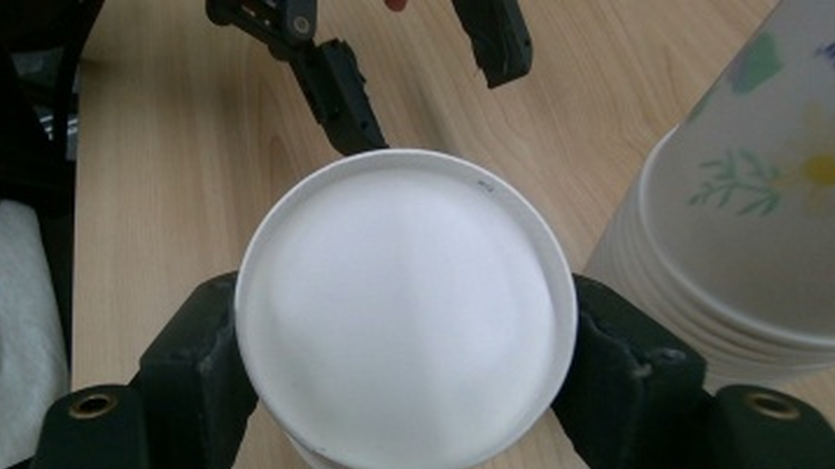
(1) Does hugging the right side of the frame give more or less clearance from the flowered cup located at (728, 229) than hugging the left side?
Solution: less
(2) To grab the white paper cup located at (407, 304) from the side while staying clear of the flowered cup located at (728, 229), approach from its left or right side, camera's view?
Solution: left
